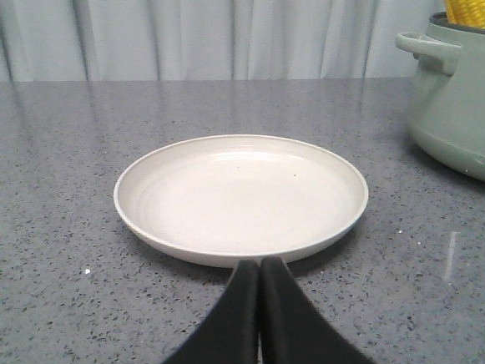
Which is closer to the hand's fingertips, the white plate or the pot at 470,114?
When the white plate and the pot at 470,114 are compared by distance to the fingertips, the closer is the white plate.
